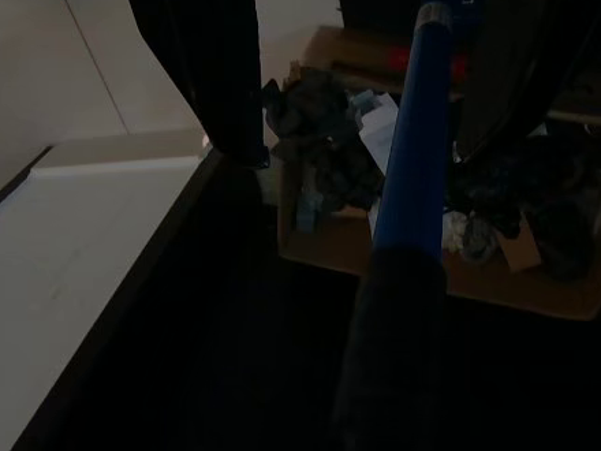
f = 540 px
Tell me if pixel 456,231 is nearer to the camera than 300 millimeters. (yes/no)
no
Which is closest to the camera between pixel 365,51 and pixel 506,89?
pixel 506,89
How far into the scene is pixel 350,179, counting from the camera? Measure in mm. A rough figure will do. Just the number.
569
